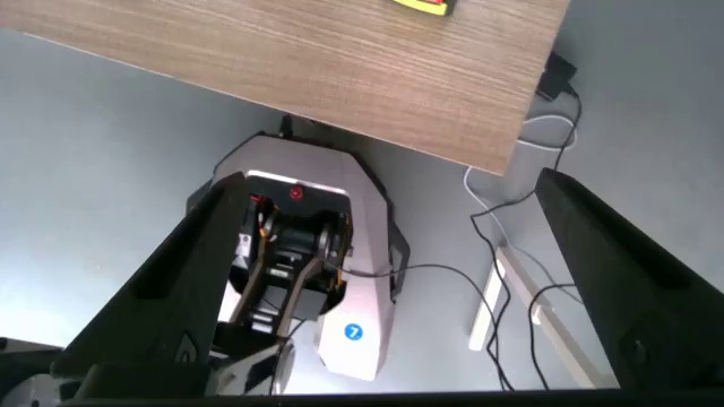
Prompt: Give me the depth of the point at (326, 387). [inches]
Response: Looking through the camera, the point at (326, 387) is about 49.5 in away.

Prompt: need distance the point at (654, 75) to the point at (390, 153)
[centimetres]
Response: Going straight from the point at (654, 75) to the point at (390, 153) covers 69.9 cm.

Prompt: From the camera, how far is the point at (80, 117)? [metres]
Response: From the viewpoint of this photo, the point at (80, 117) is 1.161 m away.

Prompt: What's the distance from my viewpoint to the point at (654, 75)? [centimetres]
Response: Looking through the camera, the point at (654, 75) is about 93.7 cm away.

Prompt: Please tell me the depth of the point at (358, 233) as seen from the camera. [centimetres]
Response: From the lens, the point at (358, 233) is about 93.1 cm away.

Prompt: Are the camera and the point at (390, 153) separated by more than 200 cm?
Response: no

